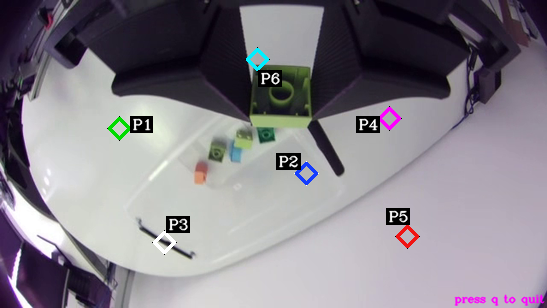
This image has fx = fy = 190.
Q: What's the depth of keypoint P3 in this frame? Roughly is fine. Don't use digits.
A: two hundred forty-eight millimetres
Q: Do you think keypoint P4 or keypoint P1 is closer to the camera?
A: keypoint P1
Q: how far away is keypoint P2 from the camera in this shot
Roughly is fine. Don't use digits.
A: three hundred twelve millimetres
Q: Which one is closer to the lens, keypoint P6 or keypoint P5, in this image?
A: keypoint P6
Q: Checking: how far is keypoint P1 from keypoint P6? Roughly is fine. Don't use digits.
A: three hundred eighteen millimetres
